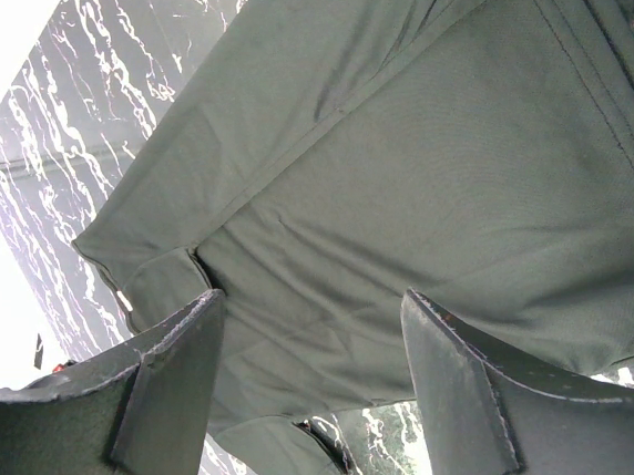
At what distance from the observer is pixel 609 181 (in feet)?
0.753

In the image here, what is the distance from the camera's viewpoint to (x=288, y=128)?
335 mm

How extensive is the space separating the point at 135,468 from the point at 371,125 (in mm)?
258

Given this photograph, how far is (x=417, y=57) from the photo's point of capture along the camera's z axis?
0.264m

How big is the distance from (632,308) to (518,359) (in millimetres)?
209

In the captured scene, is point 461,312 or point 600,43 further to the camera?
point 461,312

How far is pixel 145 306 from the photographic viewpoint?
0.551 m

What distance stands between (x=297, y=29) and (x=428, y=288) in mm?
205

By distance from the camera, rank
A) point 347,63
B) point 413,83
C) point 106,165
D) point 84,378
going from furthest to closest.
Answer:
1. point 106,165
2. point 347,63
3. point 413,83
4. point 84,378

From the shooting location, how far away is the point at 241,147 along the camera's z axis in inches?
14.51

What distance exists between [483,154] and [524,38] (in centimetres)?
6.5

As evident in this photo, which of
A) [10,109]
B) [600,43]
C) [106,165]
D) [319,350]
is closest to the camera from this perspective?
[600,43]

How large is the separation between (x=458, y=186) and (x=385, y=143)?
57 mm

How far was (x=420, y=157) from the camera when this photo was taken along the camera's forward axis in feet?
0.932

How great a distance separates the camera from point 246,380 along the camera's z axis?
0.481 m

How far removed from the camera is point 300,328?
403 mm

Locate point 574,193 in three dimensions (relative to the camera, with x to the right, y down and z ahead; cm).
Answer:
(14.4, -2.5, 24.0)

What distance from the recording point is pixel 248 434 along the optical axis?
1.695 feet

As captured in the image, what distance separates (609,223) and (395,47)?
16.1 cm

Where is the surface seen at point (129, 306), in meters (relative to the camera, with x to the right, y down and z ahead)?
(-0.251, 0.092, 0.576)

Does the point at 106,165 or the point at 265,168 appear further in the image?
the point at 106,165

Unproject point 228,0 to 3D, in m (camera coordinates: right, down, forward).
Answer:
(-0.067, -0.179, 0.327)
